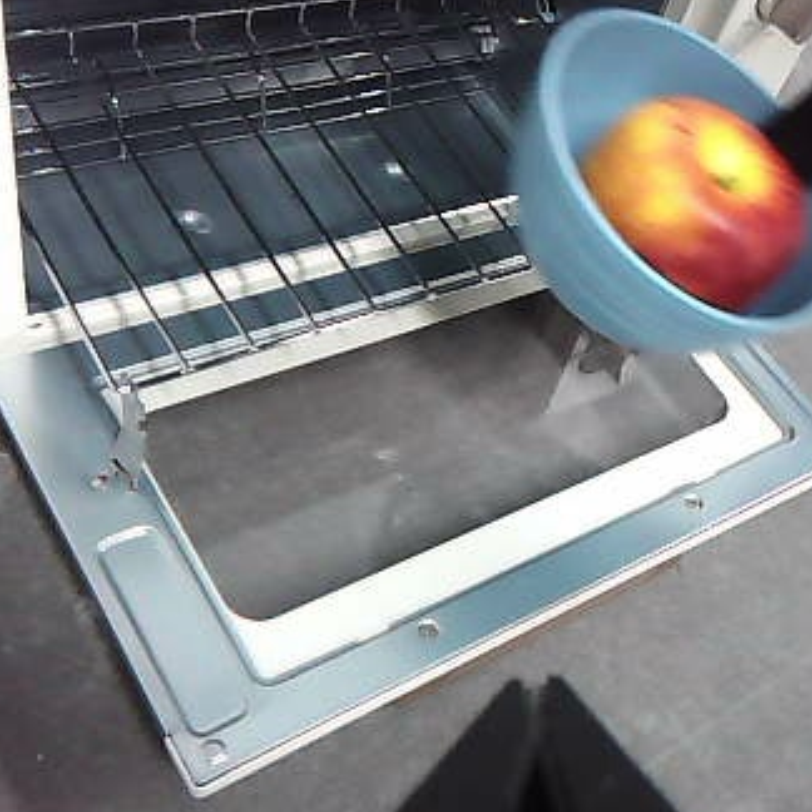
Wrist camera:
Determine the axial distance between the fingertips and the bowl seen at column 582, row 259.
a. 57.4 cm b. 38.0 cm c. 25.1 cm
c

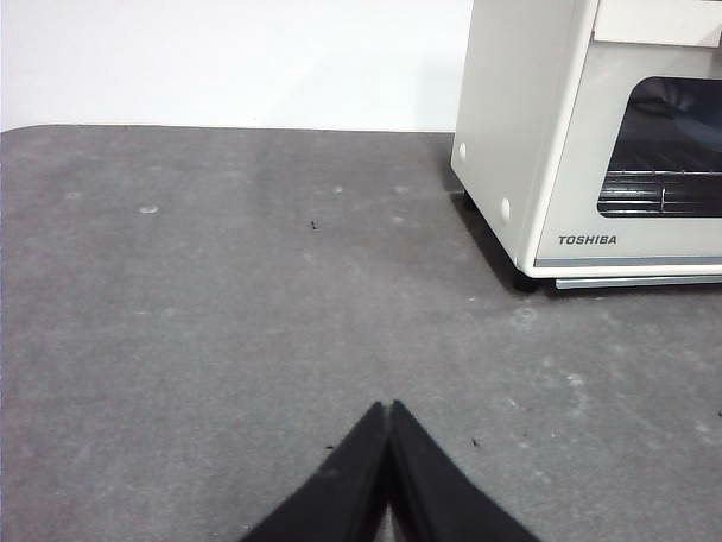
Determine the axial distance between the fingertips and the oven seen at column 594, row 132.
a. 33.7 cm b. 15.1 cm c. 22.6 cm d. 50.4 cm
c

